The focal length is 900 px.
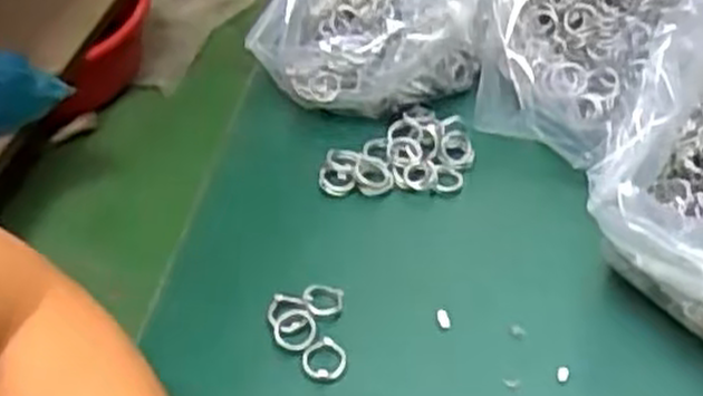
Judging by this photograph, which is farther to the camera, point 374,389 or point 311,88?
point 311,88

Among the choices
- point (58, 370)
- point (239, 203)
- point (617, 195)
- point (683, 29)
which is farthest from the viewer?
point (239, 203)

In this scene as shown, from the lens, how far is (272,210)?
519mm

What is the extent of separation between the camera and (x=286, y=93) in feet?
1.876

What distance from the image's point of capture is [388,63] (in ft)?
1.770

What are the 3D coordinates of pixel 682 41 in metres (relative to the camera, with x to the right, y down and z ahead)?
(0.172, -0.081, 0.451)

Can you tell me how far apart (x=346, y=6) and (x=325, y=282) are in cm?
20.5

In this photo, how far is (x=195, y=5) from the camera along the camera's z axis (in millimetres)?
1803

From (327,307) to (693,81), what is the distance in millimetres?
222

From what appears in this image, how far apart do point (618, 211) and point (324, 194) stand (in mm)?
184

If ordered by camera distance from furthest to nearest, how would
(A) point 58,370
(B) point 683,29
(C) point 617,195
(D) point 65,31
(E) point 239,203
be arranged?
(D) point 65,31, (E) point 239,203, (B) point 683,29, (C) point 617,195, (A) point 58,370

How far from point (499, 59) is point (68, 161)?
1.062 meters

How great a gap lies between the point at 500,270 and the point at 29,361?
0.822ft

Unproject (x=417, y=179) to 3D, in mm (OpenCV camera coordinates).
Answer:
(39, -12, 527)

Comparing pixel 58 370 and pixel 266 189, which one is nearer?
pixel 58 370

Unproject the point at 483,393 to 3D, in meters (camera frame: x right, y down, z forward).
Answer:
(0.064, 0.093, 0.437)

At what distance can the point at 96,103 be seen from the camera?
1538 millimetres

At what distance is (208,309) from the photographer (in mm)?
462

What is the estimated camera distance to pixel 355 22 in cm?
57.2

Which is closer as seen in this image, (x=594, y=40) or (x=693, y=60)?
(x=693, y=60)

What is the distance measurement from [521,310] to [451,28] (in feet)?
0.594

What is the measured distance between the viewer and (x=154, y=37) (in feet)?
5.514

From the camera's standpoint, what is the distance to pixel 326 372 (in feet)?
1.455
